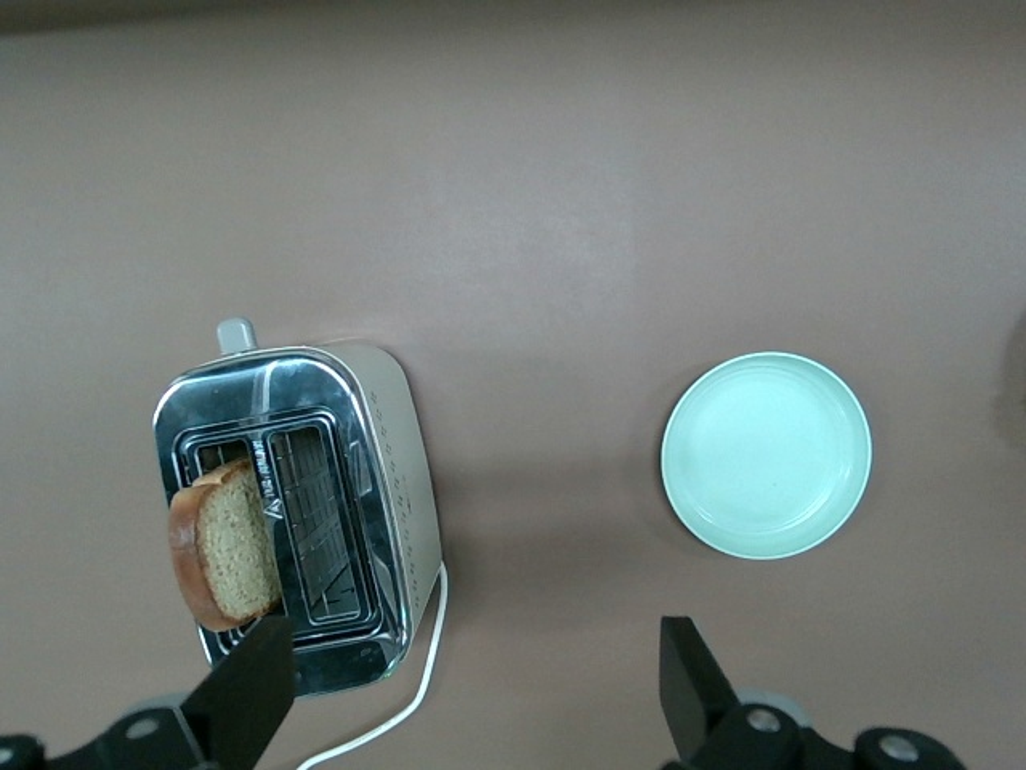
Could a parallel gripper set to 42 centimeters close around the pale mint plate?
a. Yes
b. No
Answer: a
